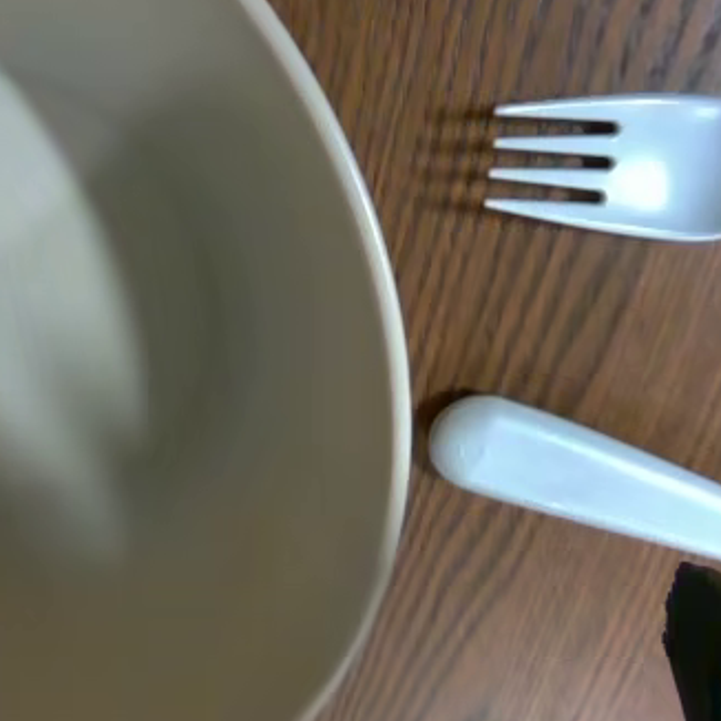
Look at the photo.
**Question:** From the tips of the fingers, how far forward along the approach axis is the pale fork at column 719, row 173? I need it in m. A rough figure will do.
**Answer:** Roughly 0.06 meters.

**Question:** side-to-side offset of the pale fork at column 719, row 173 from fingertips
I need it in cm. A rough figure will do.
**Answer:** I'd say 8 centimeters to the right.

